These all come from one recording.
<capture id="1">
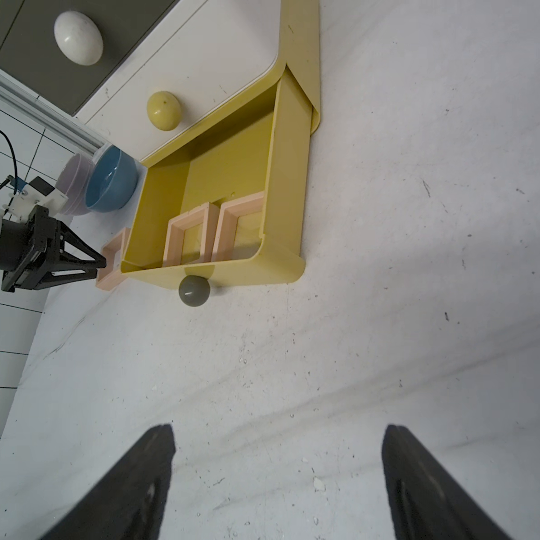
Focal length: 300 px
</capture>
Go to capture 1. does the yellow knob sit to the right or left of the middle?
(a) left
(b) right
(a) left
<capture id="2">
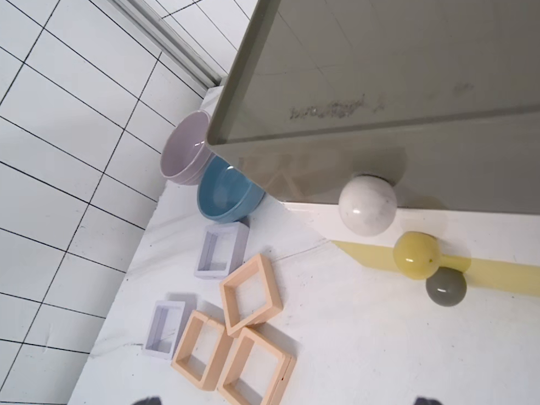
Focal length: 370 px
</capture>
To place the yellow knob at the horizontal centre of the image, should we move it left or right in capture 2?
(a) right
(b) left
(b) left
